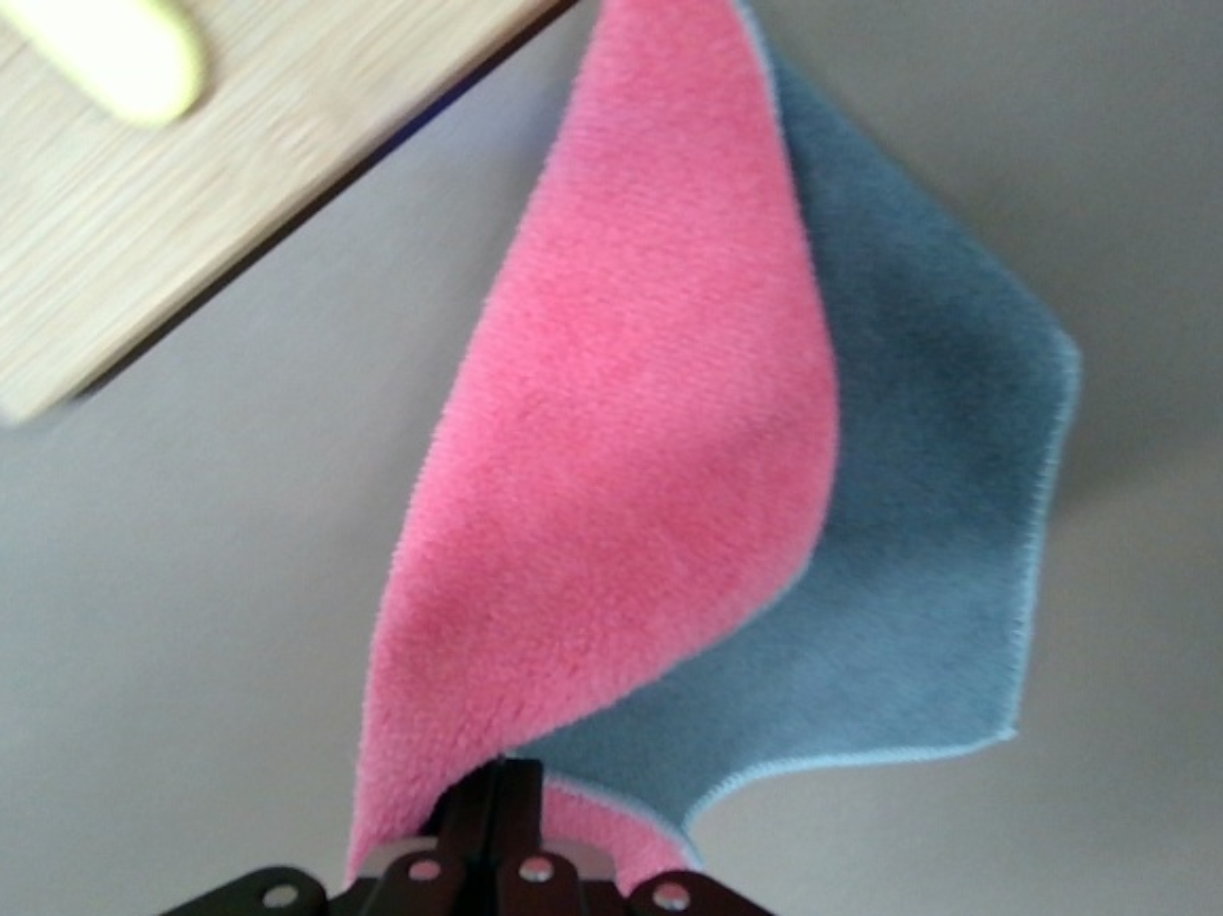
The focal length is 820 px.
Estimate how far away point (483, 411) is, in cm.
16.3
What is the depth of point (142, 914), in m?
0.30
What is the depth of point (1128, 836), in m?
0.27
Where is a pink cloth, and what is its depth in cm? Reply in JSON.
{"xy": [627, 477], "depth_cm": 16.4}
